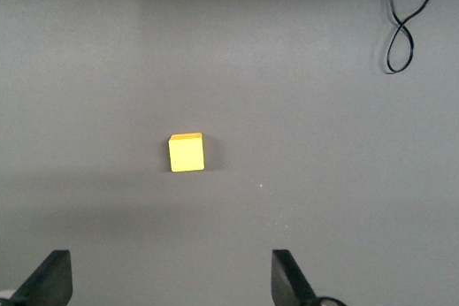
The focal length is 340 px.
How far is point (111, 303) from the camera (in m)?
0.633
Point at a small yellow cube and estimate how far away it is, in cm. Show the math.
Pixel: (186, 146)
Edges: (184, 133), (187, 169)
Size in the image = sqrt((187 - 184)^2 + (169 - 133)^2) = 36 px
Actual size ≈ 5.7 cm
Depth = focal length * actual size / size in the image = 340 * 5.7 / 36 = 53.8 cm
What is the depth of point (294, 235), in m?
0.598
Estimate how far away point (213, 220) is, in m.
0.597
